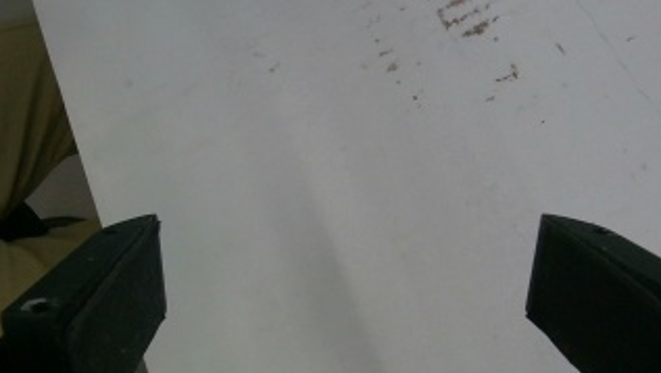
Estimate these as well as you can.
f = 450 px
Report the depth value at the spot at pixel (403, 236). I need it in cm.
Roughly 23.8 cm from the viewpoint.
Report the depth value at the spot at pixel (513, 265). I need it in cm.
Roughly 23.3 cm from the viewpoint.
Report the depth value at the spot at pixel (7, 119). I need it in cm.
Roughly 42.0 cm from the viewpoint.
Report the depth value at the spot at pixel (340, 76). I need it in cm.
Roughly 26.5 cm from the viewpoint.
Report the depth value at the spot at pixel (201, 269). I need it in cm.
Roughly 23.4 cm from the viewpoint.
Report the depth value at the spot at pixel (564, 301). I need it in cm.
Roughly 8.9 cm from the viewpoint.
